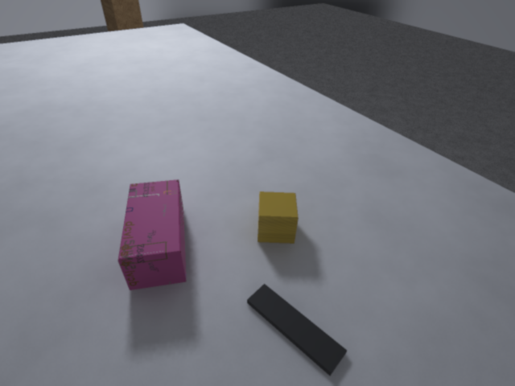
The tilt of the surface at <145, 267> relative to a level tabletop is 90 deg.
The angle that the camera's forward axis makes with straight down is 50 deg.
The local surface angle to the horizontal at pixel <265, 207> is 0 deg.
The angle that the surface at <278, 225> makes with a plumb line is 0 deg.
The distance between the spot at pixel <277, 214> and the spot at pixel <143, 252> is 9.6 centimetres.
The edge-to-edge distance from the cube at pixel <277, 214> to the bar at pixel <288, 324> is 4.0 centimetres.
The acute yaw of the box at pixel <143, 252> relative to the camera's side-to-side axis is 78 deg.
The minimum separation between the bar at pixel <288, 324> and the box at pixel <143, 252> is 4.5 centimetres.
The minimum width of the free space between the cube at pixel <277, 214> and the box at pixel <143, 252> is 5.6 centimetres.
